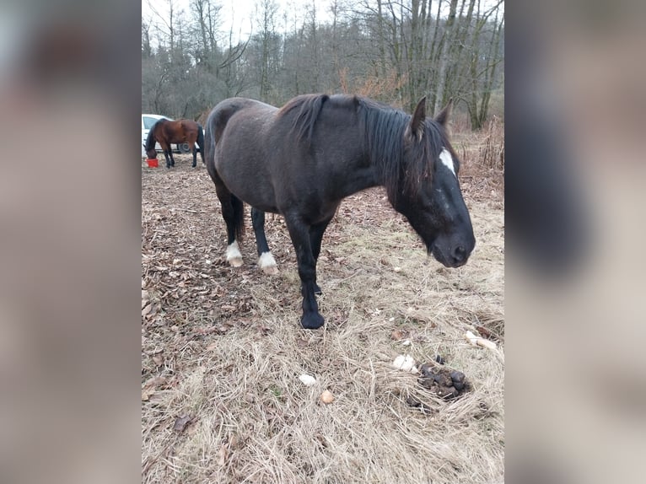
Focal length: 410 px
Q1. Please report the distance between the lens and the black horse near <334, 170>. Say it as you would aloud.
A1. Two hundred sixty-six centimetres

